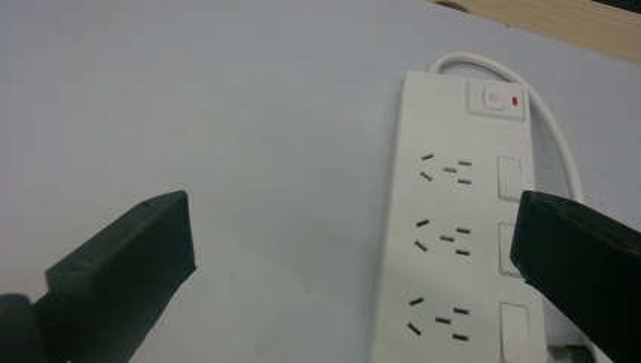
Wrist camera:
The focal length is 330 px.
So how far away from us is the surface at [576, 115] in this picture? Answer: 24.3 cm
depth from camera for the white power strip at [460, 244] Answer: 18.3 cm
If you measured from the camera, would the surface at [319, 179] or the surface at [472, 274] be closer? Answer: the surface at [472, 274]
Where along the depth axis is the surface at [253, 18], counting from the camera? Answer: 29.9 cm
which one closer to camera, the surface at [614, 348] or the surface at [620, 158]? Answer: the surface at [614, 348]
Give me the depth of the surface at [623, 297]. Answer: 6.3 cm
